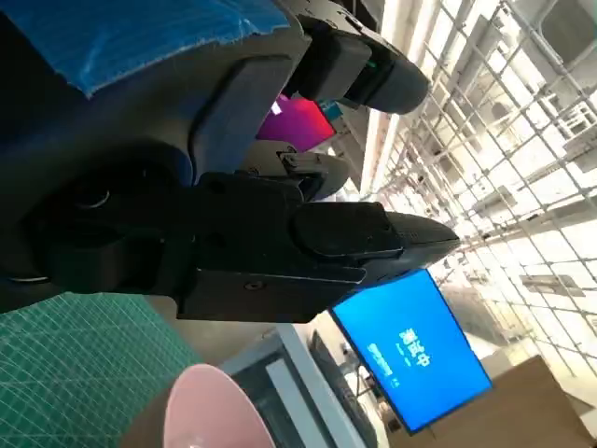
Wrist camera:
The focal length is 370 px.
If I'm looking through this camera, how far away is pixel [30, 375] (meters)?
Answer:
Approx. 0.269m
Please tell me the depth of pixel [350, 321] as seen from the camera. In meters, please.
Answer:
Approx. 1.209m
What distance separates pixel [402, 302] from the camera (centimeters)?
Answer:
Approx. 121.2cm
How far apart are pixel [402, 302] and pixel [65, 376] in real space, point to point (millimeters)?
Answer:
Approx. 1069mm
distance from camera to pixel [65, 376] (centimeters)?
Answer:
Approx. 29.8cm
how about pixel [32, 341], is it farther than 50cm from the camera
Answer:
No
